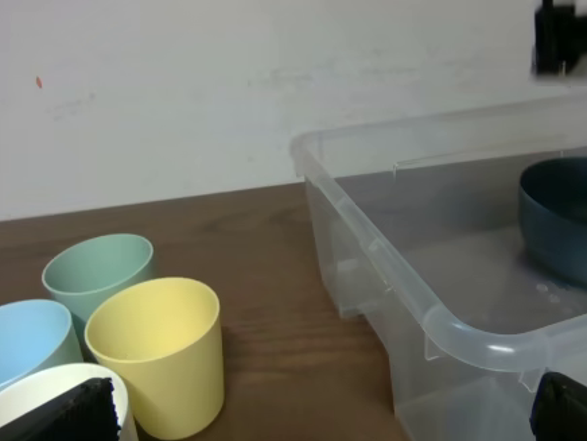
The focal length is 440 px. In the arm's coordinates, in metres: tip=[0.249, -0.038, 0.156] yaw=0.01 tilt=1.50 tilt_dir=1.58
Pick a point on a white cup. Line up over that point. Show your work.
White cup: pixel (47, 383)
Going straight down, the gripper lands: below the picture
Offset right in the picture ≈ -0.142 m
Offset up in the picture ≈ 0.092 m
Picture right, in the arm's axes = (cos(yaw), sin(yaw)) = (cos(0.01), sin(0.01)) = (1.000, 0.010)
Picture up, in the arm's axes = (-sin(yaw), cos(yaw)) = (-0.010, 1.000)
Move = offset right · picture right + offset up · picture up = -0.142 · (1.000, 0.010) + 0.092 · (-0.010, 1.000) = (-0.143, 0.091) m
New position = tip + move = (0.249, -0.038) + (-0.143, 0.091) = (0.106, 0.053) m
Distance to move = √((-0.143)² + 0.091²) = 0.169 m
Lined up before moving (within 0.02 m)? 0.169 ≥ 0.02, so no
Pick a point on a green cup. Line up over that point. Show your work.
Green cup: pixel (107, 263)
Going straight down, the gripper lands: below the picture
Offset right in the picture ≈ -0.169 m
Offset up in the picture ≈ 0.224 m
Picture right, in the arm's axes = (cos(yaw), sin(yaw)) = (cos(0.01), sin(0.01)) = (1.000, 0.010)
Picture up, in the arm's axes = (-sin(yaw), cos(yaw)) = (-0.010, 1.000)
Move = offset right · picture right + offset up · picture up = -0.169 · (1.000, 0.010) + 0.224 · (-0.010, 1.000) = (-0.171, 0.222) m
New position = tip + move = (0.249, -0.038) + (-0.171, 0.222) = (0.078, 0.184) m
Distance to move = √((-0.171)² + 0.222²) = 0.280 m
Lined up before moving (within 0.02 m)? 0.280 ≥ 0.02, so no
